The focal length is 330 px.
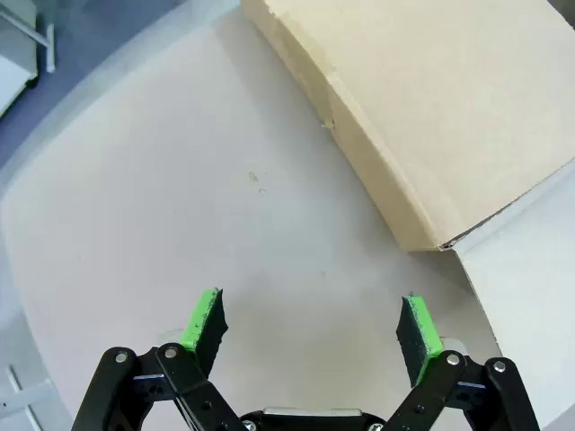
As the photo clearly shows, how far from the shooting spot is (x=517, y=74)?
11.6 cm

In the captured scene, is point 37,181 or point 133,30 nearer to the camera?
point 37,181

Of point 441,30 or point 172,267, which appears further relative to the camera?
point 172,267

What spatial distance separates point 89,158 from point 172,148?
0.334 ft

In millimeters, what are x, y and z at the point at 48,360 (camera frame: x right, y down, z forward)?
(-272, 159, 273)

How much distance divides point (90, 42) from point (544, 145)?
1.997 meters

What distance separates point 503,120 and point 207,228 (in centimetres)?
21.9

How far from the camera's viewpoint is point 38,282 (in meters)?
0.284

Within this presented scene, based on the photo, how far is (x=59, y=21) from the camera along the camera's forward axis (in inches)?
58.32

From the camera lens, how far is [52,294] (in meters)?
0.278

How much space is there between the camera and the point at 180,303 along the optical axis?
255 millimetres

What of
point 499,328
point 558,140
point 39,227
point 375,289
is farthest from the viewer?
point 39,227

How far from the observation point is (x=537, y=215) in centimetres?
12.9

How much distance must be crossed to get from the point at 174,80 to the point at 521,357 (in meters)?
0.341

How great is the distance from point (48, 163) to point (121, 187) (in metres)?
0.127

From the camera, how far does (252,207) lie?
0.834ft

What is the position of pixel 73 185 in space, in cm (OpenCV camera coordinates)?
(-22.3, -3.6, 28.6)

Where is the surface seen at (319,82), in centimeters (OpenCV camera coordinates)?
(1.7, -7.4, 16.2)

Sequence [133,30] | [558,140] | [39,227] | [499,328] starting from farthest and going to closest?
[133,30]
[39,227]
[499,328]
[558,140]

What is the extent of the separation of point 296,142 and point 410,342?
0.593 feet

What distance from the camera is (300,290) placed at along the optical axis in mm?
242

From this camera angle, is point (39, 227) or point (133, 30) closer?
point (39, 227)

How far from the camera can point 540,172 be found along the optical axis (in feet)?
0.356
